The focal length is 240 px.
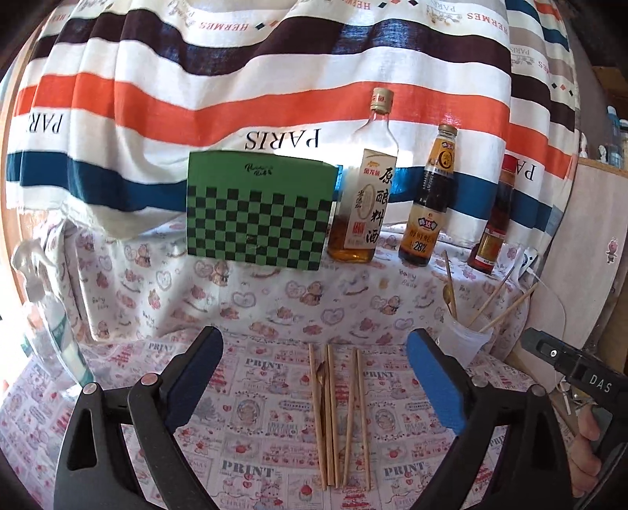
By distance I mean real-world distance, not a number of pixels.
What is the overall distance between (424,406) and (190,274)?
38.7 cm

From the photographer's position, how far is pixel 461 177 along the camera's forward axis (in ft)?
1.06

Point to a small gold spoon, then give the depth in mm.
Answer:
[321, 376], 313 mm

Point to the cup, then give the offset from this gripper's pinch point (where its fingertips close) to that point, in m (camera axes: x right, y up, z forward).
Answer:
[464, 341], offset (0.235, -0.088, 0.173)

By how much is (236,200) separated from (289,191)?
0.198ft

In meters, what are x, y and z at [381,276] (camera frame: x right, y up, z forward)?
(0.101, -0.022, 0.345)

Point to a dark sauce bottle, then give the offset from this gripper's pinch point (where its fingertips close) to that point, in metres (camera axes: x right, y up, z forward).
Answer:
(429, 204), offset (0.186, 0.126, 0.212)

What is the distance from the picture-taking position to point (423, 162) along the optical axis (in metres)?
0.35

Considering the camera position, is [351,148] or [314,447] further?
[351,148]

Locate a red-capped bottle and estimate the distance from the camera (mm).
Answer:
(494, 219), 374 mm

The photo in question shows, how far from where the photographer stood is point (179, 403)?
64mm

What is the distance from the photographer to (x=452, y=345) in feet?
1.06

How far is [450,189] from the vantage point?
33.4 cm

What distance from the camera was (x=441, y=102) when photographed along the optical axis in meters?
0.30

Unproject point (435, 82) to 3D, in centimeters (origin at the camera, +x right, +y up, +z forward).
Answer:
(20.2, 29.5, 27.5)

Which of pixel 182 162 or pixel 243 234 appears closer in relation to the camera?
pixel 243 234

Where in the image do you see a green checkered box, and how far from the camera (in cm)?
(257,212), 26.6 cm

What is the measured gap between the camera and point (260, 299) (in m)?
0.33

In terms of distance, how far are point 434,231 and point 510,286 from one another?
0.25m

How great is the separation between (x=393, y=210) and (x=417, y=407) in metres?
0.32

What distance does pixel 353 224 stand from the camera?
320 mm

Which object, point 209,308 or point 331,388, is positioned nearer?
point 331,388

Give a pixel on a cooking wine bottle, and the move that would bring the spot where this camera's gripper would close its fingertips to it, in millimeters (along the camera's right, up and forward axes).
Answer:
(367,195), offset (72, 122, 174)
